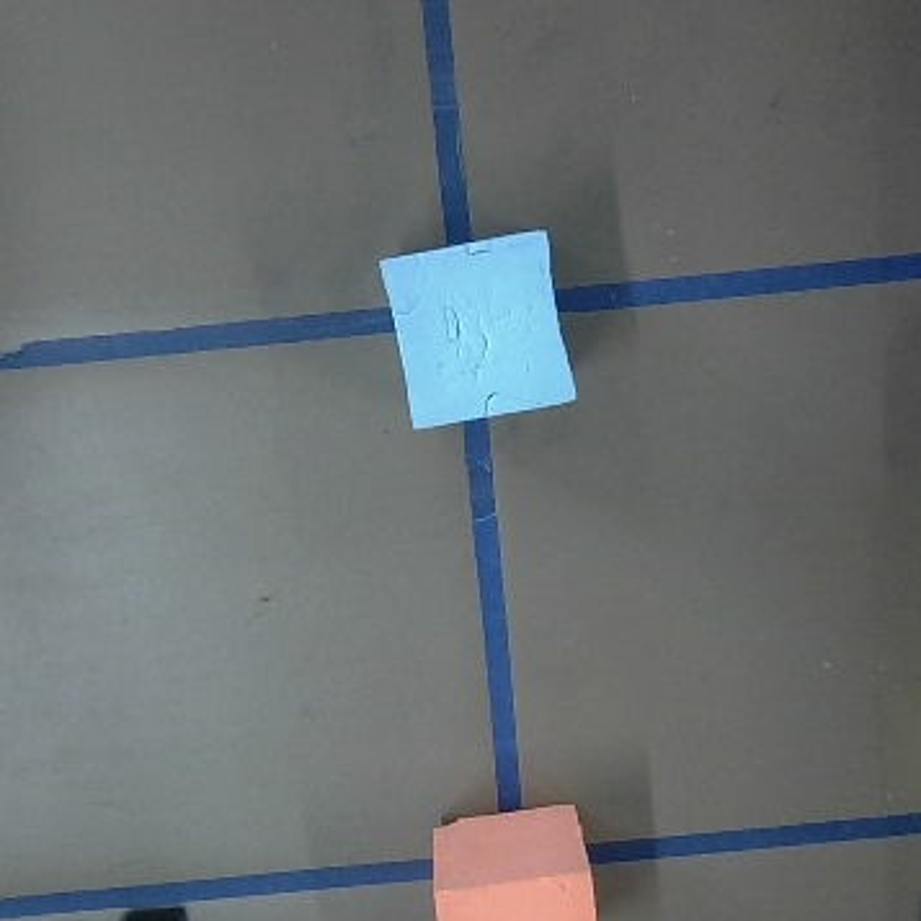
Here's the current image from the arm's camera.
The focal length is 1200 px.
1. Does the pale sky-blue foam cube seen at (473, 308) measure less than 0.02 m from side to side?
no
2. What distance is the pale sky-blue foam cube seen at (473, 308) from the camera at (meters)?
about 0.412 m
